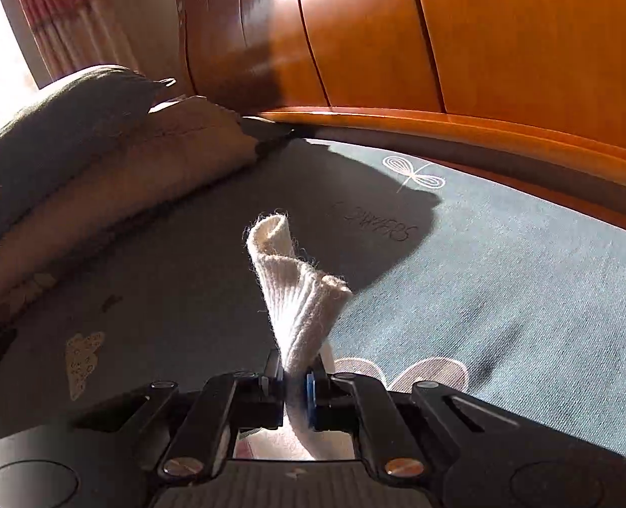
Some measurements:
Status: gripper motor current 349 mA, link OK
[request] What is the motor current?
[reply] 349 mA
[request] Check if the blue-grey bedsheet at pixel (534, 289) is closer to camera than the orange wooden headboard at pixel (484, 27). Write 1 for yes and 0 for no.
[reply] 1
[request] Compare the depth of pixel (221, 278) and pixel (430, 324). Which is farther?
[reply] pixel (221, 278)
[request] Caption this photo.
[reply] A gripper holds a white ribbed sock-like cloth above a sunlit bed.
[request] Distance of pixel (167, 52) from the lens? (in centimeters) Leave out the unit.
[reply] 168.9
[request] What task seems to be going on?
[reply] Picking up or handling a white knitted item
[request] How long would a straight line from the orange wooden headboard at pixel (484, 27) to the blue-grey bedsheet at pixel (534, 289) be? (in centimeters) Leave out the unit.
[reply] 26.5
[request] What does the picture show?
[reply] A black gripper pinches a white knitted item over a blue-grey bedsheet, with pillows to the left and a wooden headboard behind.
